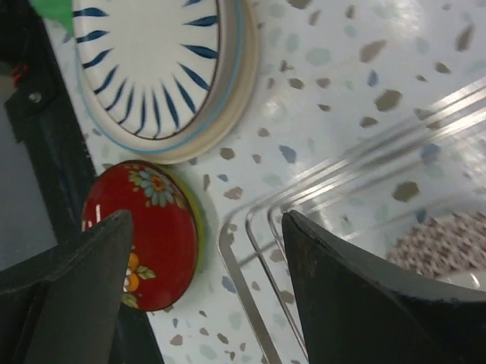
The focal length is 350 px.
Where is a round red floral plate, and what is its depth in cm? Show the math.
Location: (163, 255)
Endpoints: (110, 167), (180, 297)
Apparent size = √((180 − 110)² + (297 − 167)²) = 148 px
Actual size ≈ 15.3 cm
Depth = focal length × actual size / apparent size = 350 × 15.3 / 148 = 36.2 cm
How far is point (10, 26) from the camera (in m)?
0.436
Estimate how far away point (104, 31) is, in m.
0.355
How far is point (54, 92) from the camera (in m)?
0.448
